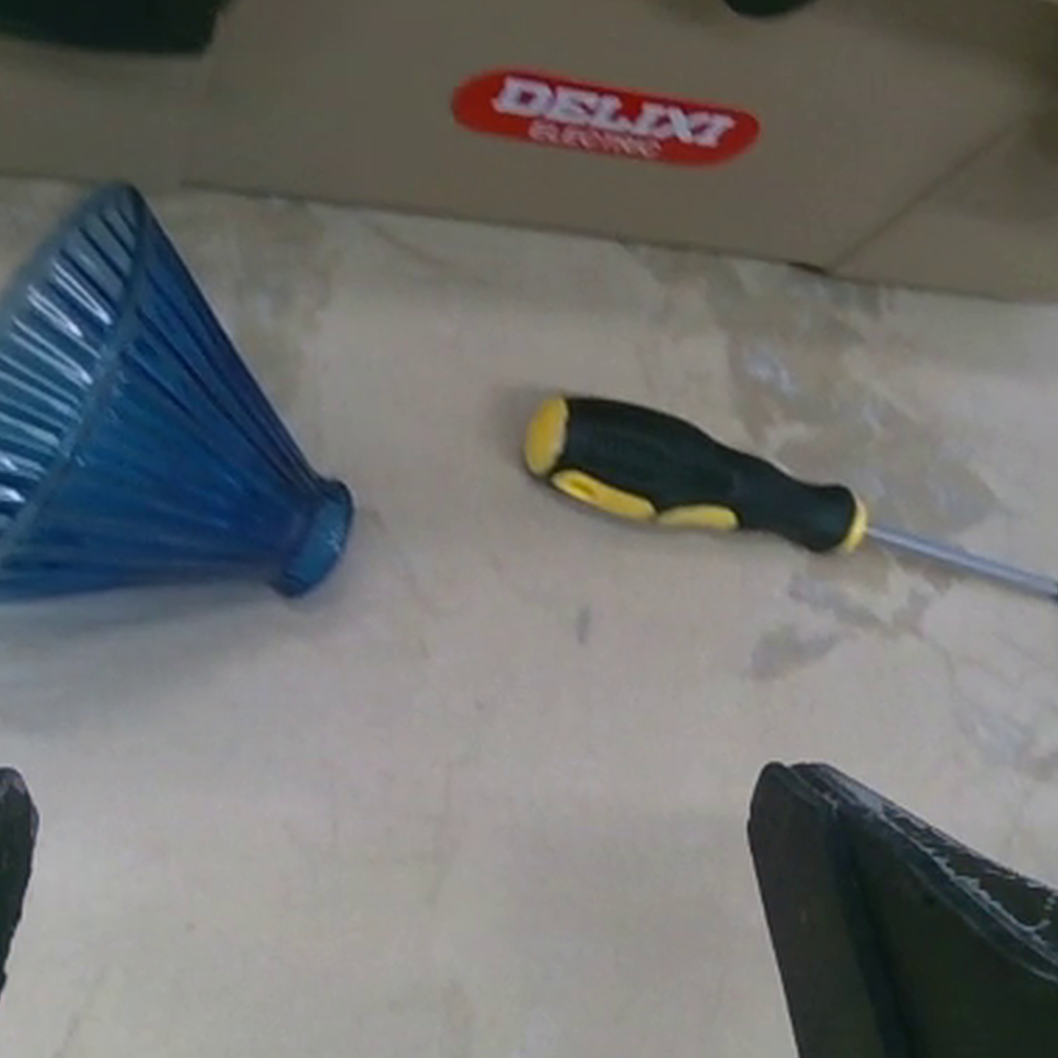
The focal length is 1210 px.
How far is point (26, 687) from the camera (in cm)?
27.4
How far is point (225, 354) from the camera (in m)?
0.254
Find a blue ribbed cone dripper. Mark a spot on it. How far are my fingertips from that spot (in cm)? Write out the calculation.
Where the fingertips would meet: at (412, 788), depth ≈ 14.8 cm
Blue ribbed cone dripper: at (116, 474), depth ≈ 22.9 cm
Ahead = object depth − fingertip depth = 22.9 − 14.8 = 8.1 cm
Right of the fingertips ≈ -6.1 cm
Down from the fingertips ≈ -4.6 cm
Distance = √(ahead² + right² + down²) = √(8.1² + (-6.1)² + (-4.6)²) = 11.1 cm
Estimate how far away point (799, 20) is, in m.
0.255
